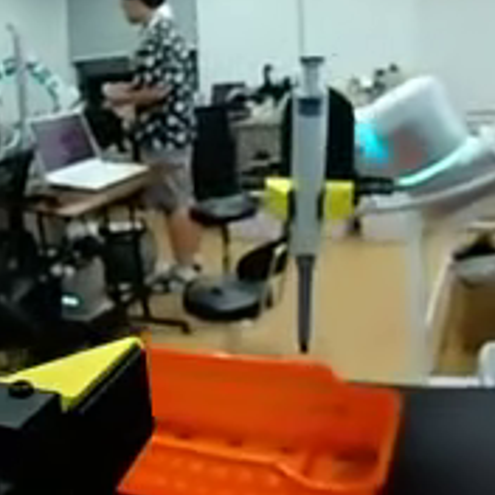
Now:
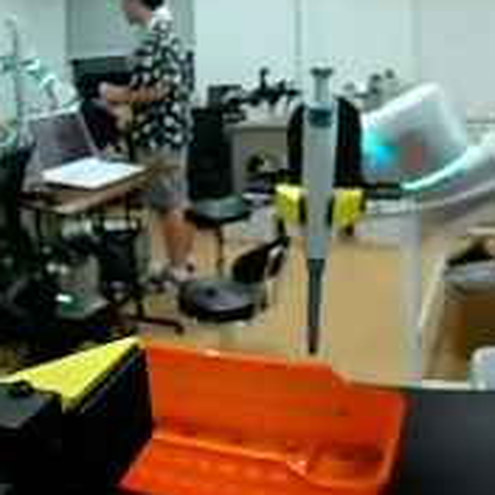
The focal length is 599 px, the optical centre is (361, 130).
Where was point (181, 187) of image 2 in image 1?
[186, 186]
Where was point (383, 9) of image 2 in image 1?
[386, 3]
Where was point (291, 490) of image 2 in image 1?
[286, 493]
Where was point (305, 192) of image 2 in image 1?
[294, 186]
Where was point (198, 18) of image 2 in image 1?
[200, 16]
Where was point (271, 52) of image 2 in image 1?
[275, 48]
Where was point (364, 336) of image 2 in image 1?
[369, 332]
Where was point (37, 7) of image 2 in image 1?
[39, 9]
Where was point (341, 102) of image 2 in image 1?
[333, 94]
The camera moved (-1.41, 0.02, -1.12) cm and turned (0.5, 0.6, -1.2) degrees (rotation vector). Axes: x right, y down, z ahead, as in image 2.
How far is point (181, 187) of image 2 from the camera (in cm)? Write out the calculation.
Same point in image 1: (186, 186)
Lens distortion: too large to triangulate
Depth by eye ≈ 282.4 cm
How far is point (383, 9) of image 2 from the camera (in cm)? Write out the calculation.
Same point in image 1: (386, 3)
Lens distortion: small
Without the rotation = (386, 3) rotated by (-0.5, -0.6, 1.2) degrees = (382, 9)
Parallax in x = 382 - 383 = -1 px, too small to triangulate
Depth by eye ≈ 522.4 cm
